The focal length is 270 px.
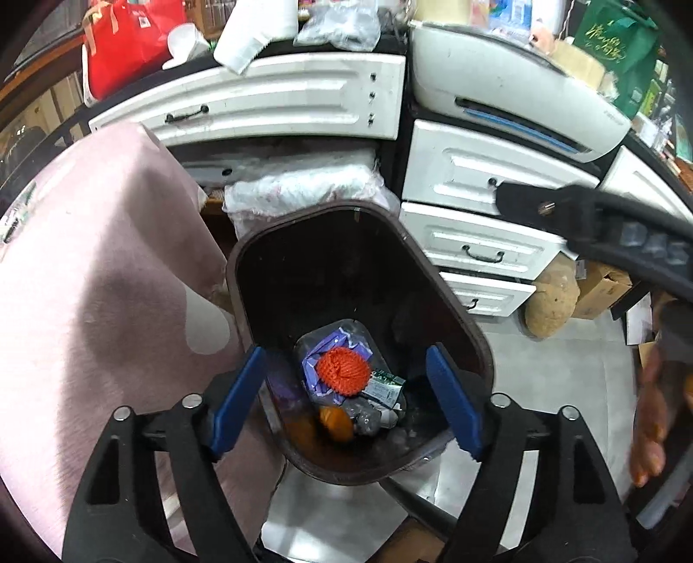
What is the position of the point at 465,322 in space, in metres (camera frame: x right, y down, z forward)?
(0.117, 0.041, 0.244)

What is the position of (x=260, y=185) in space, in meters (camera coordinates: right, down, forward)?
(-0.182, -0.199, 0.513)

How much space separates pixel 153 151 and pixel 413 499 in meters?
0.475

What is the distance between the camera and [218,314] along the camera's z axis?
0.204 metres

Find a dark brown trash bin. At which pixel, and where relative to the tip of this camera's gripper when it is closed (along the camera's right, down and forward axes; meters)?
[438,282], offset (0.095, -0.033, 0.140)

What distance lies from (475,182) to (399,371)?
389mm

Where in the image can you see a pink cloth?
[87, 277]

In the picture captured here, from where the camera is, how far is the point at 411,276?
0.315 m

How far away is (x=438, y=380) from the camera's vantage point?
0.314 ft

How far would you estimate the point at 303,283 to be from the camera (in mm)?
425

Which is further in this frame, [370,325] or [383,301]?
[370,325]

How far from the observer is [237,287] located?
0.871ft

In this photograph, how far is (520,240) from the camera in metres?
0.523

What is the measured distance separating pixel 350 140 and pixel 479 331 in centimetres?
49.4

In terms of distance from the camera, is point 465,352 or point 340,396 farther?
point 340,396

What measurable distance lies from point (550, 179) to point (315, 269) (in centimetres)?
49.2

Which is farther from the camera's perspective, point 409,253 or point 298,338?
point 298,338

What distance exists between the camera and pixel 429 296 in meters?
0.289

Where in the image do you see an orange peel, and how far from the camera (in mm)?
[335, 424], 399 mm

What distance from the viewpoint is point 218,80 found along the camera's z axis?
1.049ft

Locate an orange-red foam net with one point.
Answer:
(341, 371)
